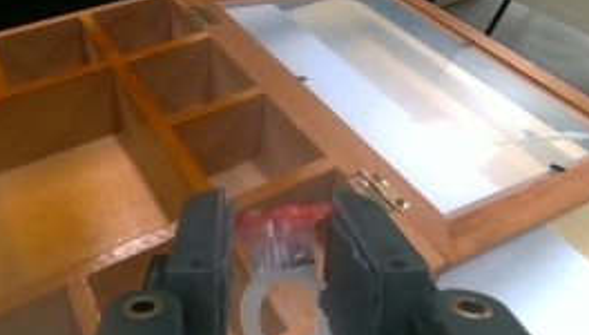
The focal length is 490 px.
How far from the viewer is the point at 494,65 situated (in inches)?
13.91

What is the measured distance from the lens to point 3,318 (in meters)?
0.159

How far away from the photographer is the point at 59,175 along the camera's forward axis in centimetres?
26.9

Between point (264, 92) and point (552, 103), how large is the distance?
7.37 inches

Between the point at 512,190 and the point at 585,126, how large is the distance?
0.336ft

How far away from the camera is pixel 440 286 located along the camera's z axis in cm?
24.4

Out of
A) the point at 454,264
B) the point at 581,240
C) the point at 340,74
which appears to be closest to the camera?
the point at 454,264

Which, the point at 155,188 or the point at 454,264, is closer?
the point at 454,264

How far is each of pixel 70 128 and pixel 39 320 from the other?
138 millimetres

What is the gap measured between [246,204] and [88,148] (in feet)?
0.451

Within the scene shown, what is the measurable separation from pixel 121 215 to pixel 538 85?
0.901 feet

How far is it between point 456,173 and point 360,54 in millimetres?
128

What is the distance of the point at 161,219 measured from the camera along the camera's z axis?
9.98 inches

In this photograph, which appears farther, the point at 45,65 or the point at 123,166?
the point at 45,65

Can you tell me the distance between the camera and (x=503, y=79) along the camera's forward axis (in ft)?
1.135

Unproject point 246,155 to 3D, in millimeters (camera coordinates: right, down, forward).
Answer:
(-29, -7, 284)

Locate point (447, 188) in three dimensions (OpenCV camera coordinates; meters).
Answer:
(0.086, 0.013, 0.289)

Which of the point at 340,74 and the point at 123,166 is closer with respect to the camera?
the point at 123,166

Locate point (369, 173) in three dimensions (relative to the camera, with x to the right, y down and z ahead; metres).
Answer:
(0.033, 0.003, 0.228)

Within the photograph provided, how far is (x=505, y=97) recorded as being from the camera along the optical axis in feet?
1.104

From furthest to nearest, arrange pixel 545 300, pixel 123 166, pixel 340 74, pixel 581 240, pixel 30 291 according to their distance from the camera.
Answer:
pixel 340 74 → pixel 581 240 → pixel 123 166 → pixel 545 300 → pixel 30 291

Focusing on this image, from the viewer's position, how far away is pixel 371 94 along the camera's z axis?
348 millimetres

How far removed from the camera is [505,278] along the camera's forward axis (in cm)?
25.2
